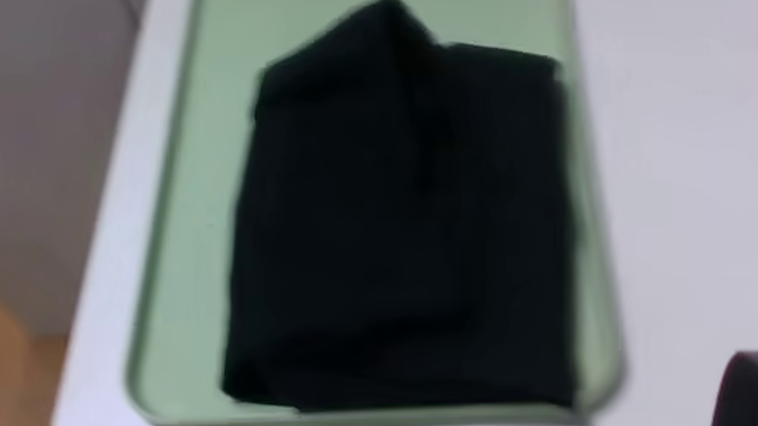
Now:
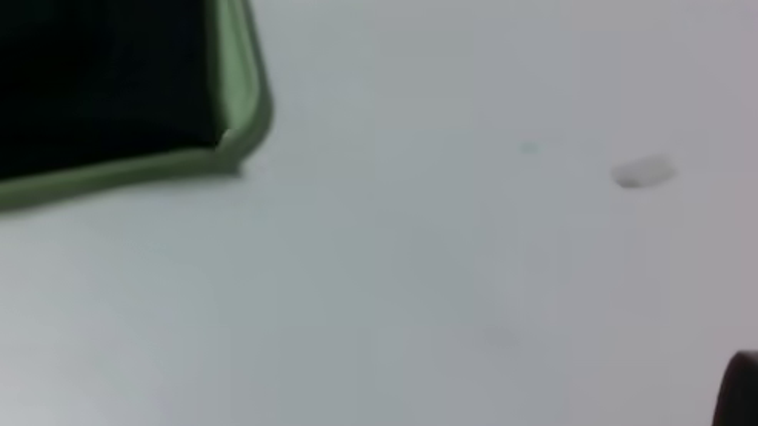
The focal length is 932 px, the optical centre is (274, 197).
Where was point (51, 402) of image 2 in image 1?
out of view
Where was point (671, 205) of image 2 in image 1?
out of view
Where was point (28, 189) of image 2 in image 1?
[404, 417]
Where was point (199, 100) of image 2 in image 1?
[560, 361]
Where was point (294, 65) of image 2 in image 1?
[650, 329]
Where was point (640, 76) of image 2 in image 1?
out of view
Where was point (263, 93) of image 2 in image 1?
[619, 352]
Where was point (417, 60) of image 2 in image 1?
out of view
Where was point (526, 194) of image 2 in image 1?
out of view
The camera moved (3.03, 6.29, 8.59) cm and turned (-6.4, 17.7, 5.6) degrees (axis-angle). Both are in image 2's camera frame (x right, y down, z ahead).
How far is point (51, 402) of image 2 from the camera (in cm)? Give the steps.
Match in image 1: out of view, so can't triangulate
Estimated depth ≈ 37.1 cm
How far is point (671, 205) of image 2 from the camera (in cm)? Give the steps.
Match in image 1: out of view, so can't triangulate
Estimated depth ≈ 40.9 cm
